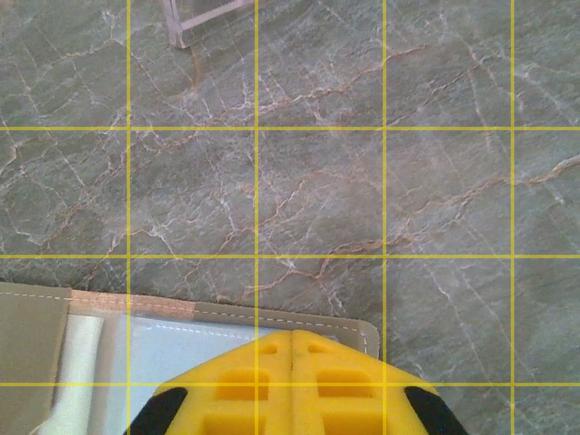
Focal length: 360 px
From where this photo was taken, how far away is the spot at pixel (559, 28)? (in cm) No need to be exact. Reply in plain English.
Close to 11 cm.
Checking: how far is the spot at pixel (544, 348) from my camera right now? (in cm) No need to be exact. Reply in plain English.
10 cm from the camera.
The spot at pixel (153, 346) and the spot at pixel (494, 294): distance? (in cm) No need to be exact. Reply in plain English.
That's roughly 11 cm.
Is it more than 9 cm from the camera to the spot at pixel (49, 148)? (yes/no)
yes
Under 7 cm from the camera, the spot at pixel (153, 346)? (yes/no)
no
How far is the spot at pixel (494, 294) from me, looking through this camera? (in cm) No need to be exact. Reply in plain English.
I'd estimate 10 cm.
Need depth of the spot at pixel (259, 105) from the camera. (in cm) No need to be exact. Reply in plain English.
12 cm or so.
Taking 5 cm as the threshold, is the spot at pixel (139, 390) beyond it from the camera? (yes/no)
yes
